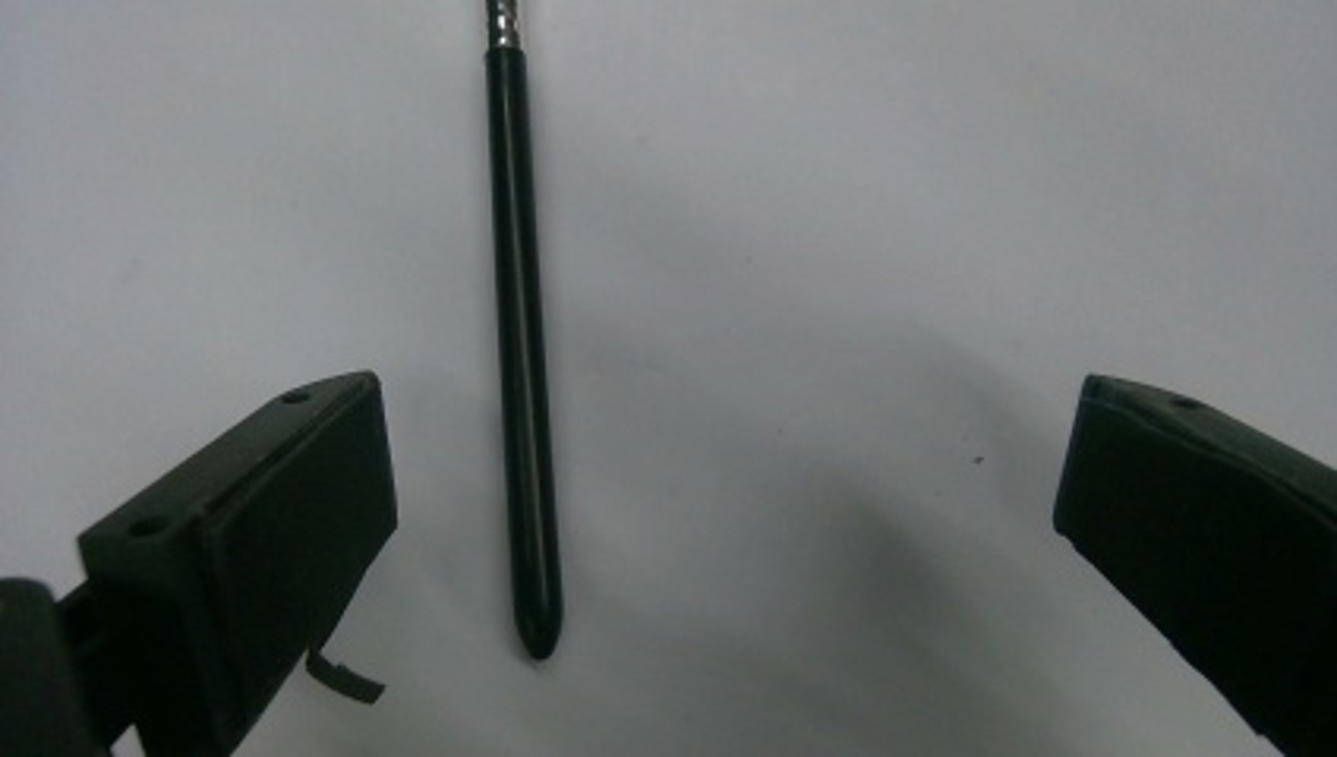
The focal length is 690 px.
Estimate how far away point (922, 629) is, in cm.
11.0
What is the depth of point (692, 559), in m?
0.110
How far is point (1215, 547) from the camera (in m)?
0.066
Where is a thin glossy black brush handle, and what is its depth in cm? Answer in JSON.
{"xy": [531, 503], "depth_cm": 10.5}
